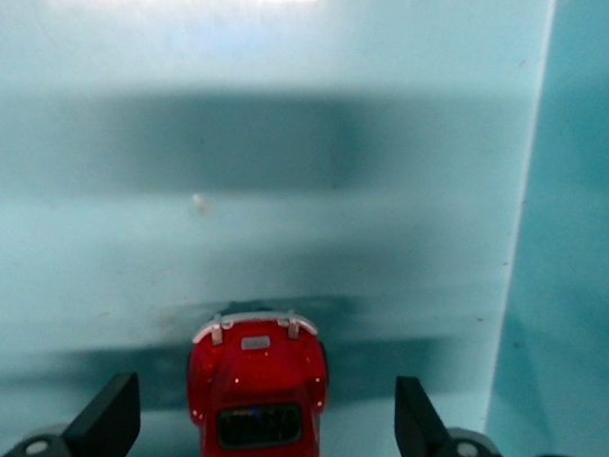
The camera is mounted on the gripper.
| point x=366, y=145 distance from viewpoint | 14 centimetres |
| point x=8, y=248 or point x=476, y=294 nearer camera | point x=8, y=248 |
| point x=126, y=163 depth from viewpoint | 13 centimetres |
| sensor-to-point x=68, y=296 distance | 15 centimetres |
